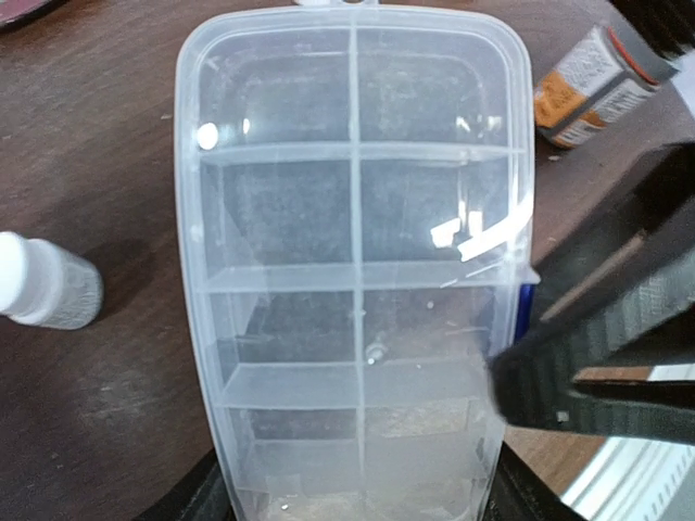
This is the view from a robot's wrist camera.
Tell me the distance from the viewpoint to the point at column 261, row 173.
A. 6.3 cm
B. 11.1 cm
A
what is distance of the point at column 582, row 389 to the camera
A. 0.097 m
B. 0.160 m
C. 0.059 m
C
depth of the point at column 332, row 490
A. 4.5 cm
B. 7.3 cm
B
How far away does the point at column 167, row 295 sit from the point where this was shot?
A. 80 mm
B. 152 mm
B
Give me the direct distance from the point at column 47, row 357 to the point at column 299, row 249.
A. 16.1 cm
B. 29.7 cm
A
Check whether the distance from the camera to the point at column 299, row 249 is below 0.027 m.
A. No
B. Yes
A
